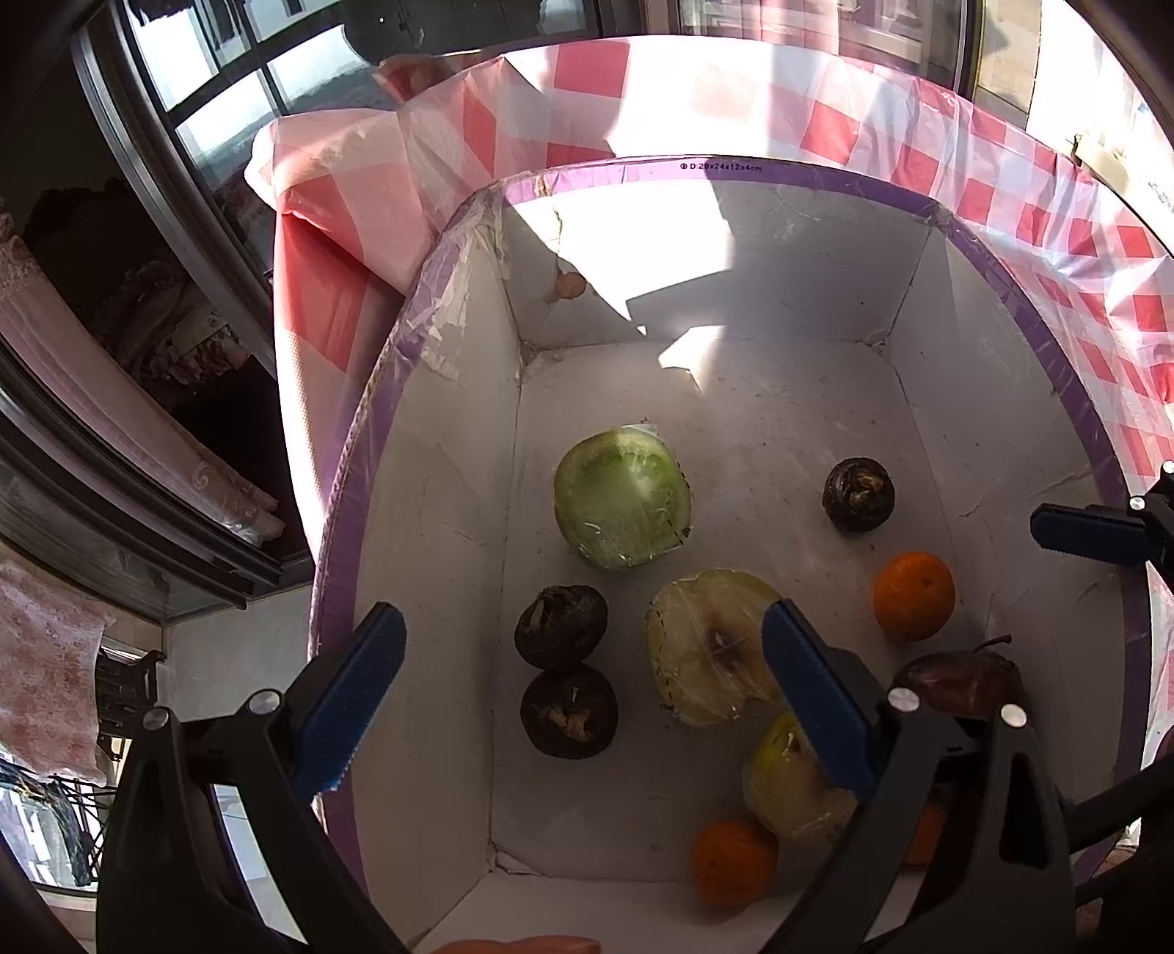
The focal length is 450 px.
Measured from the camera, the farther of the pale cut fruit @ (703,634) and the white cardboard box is the white cardboard box.
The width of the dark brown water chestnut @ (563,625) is 4 centimeters.
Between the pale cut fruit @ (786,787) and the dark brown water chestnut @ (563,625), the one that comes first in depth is the pale cut fruit.
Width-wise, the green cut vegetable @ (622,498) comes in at 6 centimeters.
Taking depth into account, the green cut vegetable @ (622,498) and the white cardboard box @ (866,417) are 16 centimeters apart.
